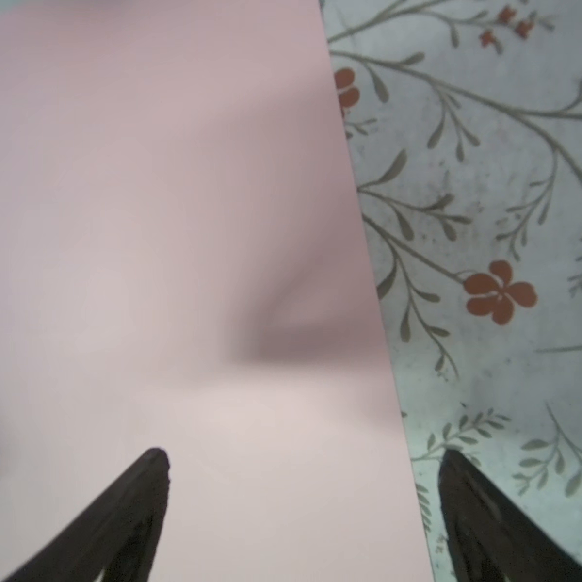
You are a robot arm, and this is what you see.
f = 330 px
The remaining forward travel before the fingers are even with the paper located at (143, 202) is 6 cm.
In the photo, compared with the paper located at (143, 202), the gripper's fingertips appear lower.
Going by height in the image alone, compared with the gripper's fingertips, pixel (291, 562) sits lower.
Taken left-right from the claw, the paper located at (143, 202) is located 6 cm to the left.
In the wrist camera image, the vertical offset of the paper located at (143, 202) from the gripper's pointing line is 6 cm up.
